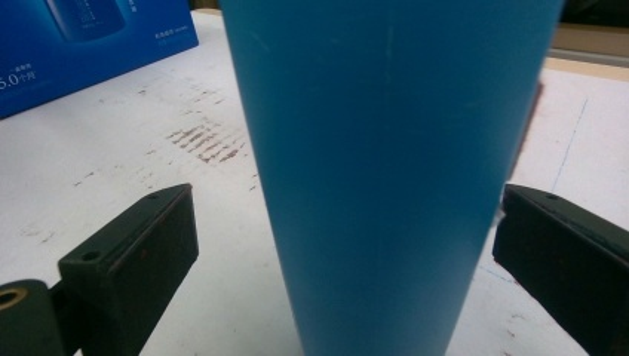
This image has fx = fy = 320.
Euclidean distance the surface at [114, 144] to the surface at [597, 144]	38.5 cm
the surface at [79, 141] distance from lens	29.7 cm
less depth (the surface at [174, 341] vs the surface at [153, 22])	The surface at [174, 341]
